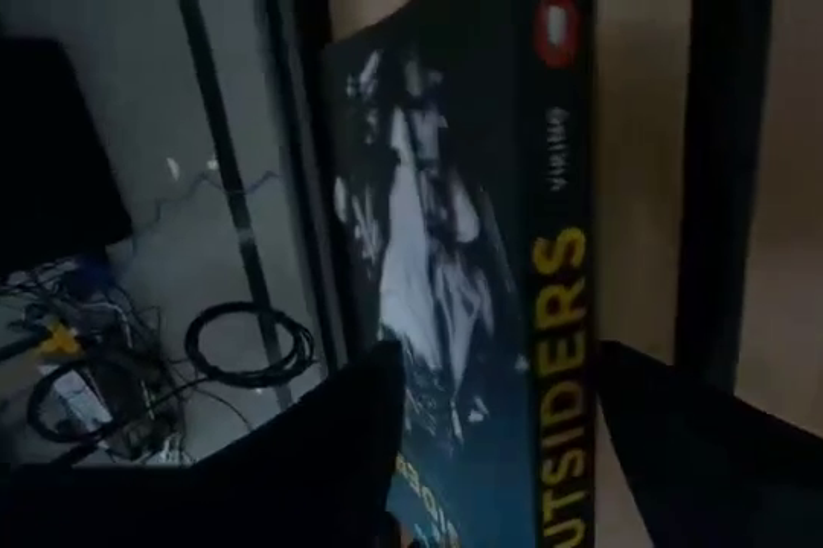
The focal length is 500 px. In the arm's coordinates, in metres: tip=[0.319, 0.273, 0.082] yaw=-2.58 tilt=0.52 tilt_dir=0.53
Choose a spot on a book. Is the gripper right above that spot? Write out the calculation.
Book: pixel (465, 259)
Where the gripper would land: (498, 364)
Error right in the image ≈ -0.003 m
Error up in the image ≈ 0.027 m
Image right, in the arm's axes = (cos(yaw), sin(yaw)) = (cos(-2.58), sin(-2.58)) = (-0.846, -0.533)
Image up, in the arm's axes = (-sin(yaw), cos(yaw)) = (0.533, -0.846)
Move = error right × image right + error up × image up = -0.003 × (-0.846, -0.533) + 0.027 × (0.533, -0.846) = (0.017, -0.021) m
New position = tip + move = (0.319, 0.273) + (0.017, -0.021) = (0.336, 0.252) m
Distance to move = √(0.017² + (-0.021)²) = 0.027 m
Lined up (within 0.02 m)? 0.027 ≥ 0.02, so no
